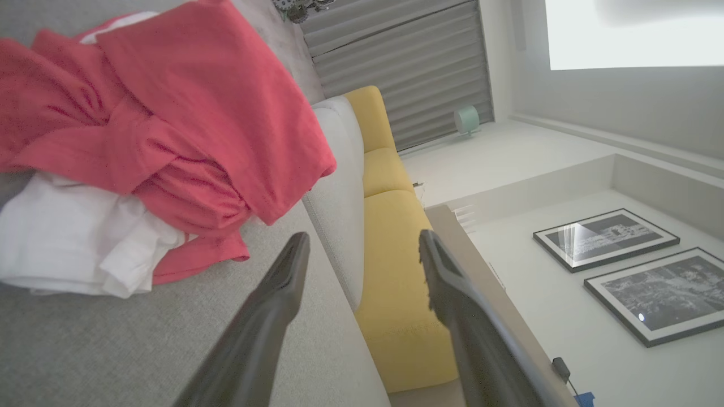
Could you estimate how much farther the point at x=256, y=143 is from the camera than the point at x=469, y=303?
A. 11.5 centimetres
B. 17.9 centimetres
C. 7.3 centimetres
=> A
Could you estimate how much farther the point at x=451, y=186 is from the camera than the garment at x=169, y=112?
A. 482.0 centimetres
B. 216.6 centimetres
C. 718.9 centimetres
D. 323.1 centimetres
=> B
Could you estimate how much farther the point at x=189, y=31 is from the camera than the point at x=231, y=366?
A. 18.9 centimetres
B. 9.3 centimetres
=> B
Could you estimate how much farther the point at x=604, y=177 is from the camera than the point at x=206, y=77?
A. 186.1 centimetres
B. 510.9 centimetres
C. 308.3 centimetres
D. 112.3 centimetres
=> A
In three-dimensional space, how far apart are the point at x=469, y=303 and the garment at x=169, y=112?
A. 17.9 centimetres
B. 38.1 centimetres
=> A
